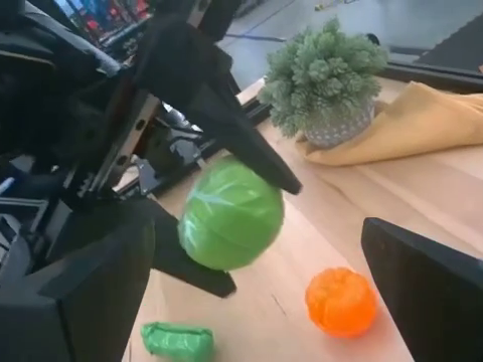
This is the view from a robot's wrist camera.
The bushy plant near [320, 86] is on the left or the right of the end effector? -> right
L/R offset to the orange fruit near [340, 296] from the tips? I need it in m. Positive means right. -> +0.069
How far do you have to raise or lower the gripper, in its own frame, to point straight at the orange fruit near [340, 296]? I need it in m. Positive means down. -> +0.111
vertical offset, wrist-cam image, gripper line to the bushy plant near [320, 86]
I need it in m. Positive means down. -> -0.025
